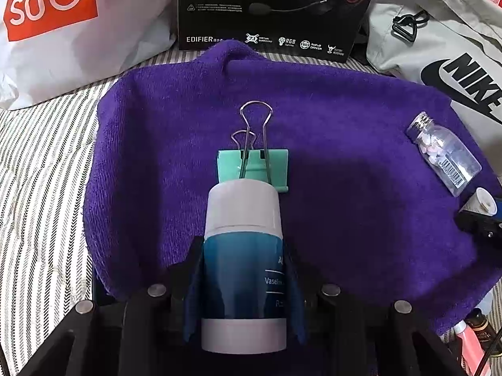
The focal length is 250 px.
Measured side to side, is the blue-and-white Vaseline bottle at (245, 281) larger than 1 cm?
Yes
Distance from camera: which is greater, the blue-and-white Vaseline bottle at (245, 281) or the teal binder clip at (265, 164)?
The teal binder clip
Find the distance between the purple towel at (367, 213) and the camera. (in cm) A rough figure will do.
Around 15 cm
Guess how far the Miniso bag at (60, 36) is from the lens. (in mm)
Around 126 mm
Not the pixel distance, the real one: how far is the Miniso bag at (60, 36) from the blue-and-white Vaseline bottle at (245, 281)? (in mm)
Around 210 mm
